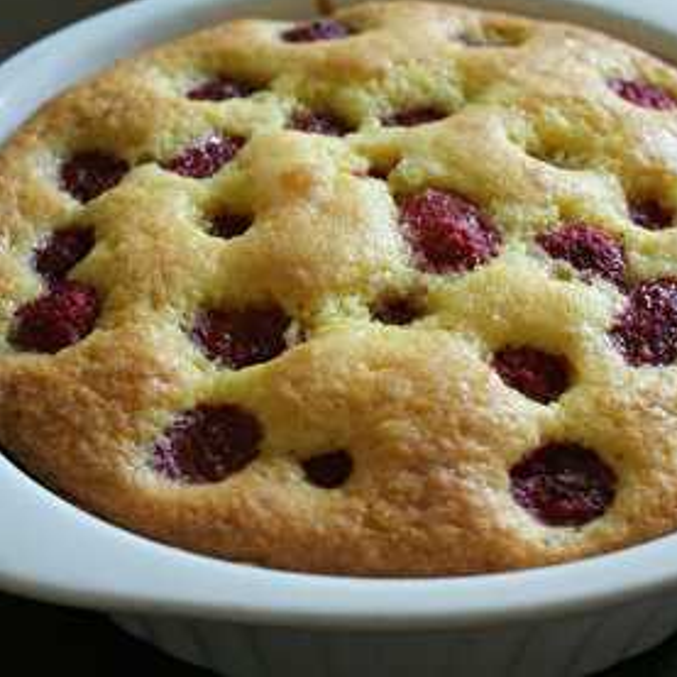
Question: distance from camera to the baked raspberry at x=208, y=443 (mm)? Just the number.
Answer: 546

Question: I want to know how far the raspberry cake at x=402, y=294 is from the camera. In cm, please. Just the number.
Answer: 57.2

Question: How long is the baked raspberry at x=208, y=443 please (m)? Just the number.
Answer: 0.025

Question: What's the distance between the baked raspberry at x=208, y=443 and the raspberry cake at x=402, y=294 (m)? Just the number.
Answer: 0.058

